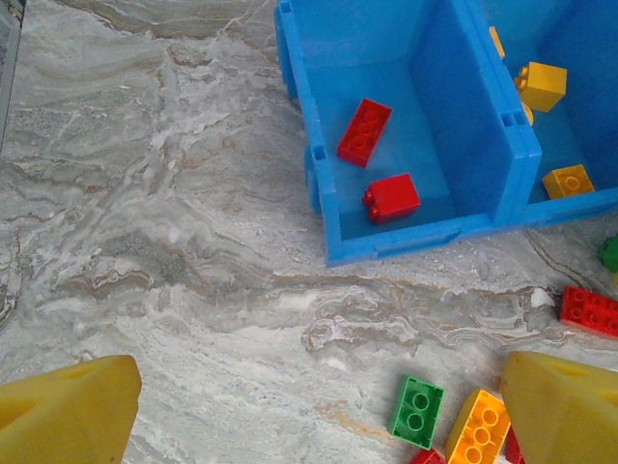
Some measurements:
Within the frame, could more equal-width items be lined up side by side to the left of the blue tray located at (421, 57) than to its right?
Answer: yes
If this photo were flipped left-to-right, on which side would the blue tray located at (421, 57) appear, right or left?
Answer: left
